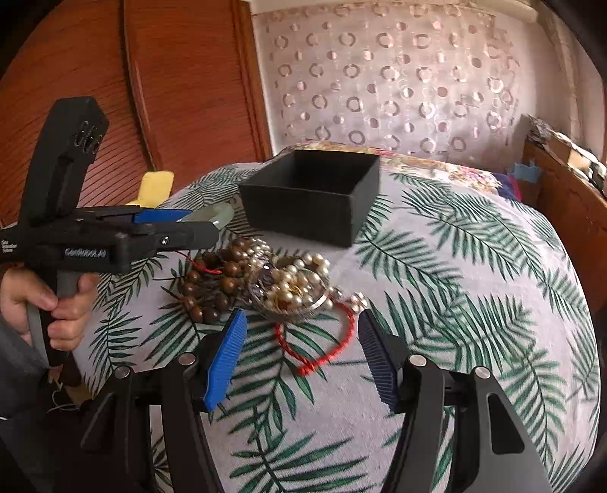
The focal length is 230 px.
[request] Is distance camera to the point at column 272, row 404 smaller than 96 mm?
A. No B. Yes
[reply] A
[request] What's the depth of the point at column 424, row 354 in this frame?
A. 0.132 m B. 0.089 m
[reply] A
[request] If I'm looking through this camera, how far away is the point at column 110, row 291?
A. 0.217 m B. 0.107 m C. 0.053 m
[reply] A
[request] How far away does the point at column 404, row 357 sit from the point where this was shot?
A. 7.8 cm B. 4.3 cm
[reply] A
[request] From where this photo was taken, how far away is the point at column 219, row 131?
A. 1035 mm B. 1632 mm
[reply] A
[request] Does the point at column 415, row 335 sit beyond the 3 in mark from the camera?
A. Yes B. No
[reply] A
